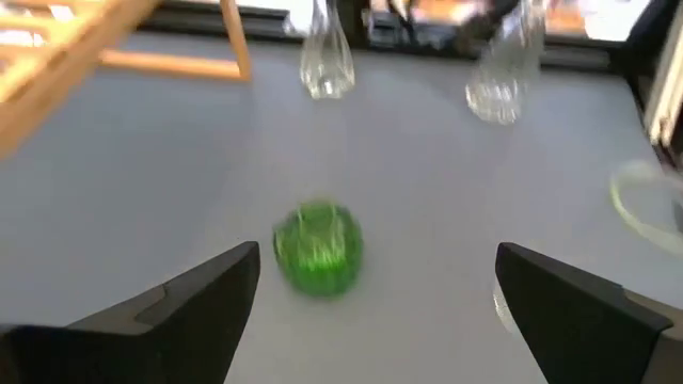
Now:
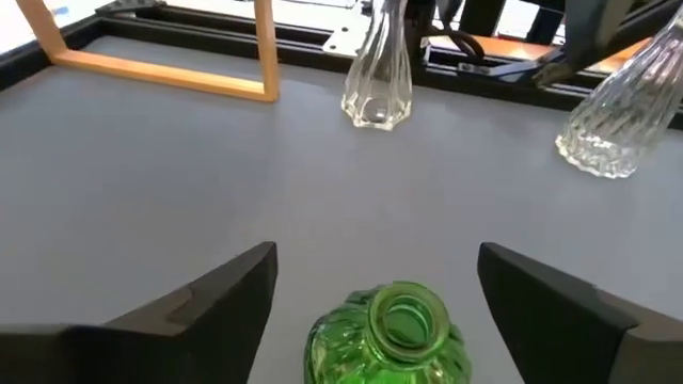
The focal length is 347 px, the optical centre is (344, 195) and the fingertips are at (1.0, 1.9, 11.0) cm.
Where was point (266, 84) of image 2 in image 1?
[240, 68]
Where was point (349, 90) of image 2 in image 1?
[304, 68]
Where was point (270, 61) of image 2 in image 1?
[241, 48]
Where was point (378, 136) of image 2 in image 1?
[330, 104]
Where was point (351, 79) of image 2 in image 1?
[305, 58]
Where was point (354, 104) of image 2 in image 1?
[310, 79]
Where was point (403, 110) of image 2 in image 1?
[349, 80]
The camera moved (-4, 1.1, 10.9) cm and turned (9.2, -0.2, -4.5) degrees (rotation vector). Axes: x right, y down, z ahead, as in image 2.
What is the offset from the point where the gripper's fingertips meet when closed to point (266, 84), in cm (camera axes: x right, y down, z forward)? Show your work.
Match in image 1: (240, 68)
Lens distortion: small
With the camera's turn undone = (240, 68) rotated by (-9.2, 0.2, 4.5) degrees = (254, 121)
Shift in y = 121 - 84 = 37 px
Pixels from centre = 121 - 195 = -74 px
Depth = (focal length × move down - pixels from centre × move ahead) / shift = (347 × 1.1 - (-74) × 10.9) / 37 = (381.7 - (-806.6)) / 37 = 1188.3 / 37 = 32.1 cm
Right of the camera = (x - centre x) × depth / focal length = (266 - 344) × 32.1 / 347 = -7.2 cm
Down from the camera = (y - centre y) × depth / focal length = (84 - 195) × 32.1 / 347 = -10.3 cm
From the fingertips = (right, down, depth) - fingertips = (-7.2, -10.3, 32.1) - (1.0, 1.9, 11.0) = (-8.2, -12.2, 21.1) cm
Would the fingertips close on that exact spot? no
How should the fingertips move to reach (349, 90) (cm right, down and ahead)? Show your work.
Match in image 1: (304, 68)
Lens distortion: small
With the camera's turn undone = (304, 68) rotated by (-9.2, 0.2, 4.5) degrees = (314, 126)
Shift in y = 126 - 90 = 36 px
Pixels from centre = 126 - 195 = -69 px
Depth = (focal length × move down - pixels from centre × move ahead) / shift = (347 × 1.1 - (-69) × 10.9) / 36 = (381.7 - (-752.1)) / 36 = 1133.8 / 36 = 31.5 cm
Right of the camera = (x - centre x) × depth / focal length = (349 - 344) × 31.5 / 347 = 0.5 cm
Down from the camera = (y - centre y) × depth / focal length = (90 - 195) × 31.5 / 347 = -9.5 cm
From the fingertips = (right, down, depth) - fingertips = (0.5, -9.5, 31.5) - (1.0, 1.9, 11.0) = (-0.5, -11.4, 20.5) cm
Would the fingertips close on that exact spot? no
